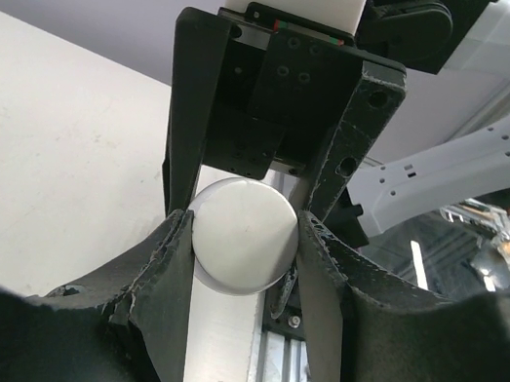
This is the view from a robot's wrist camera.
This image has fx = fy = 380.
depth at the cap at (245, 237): 0.137 meters.
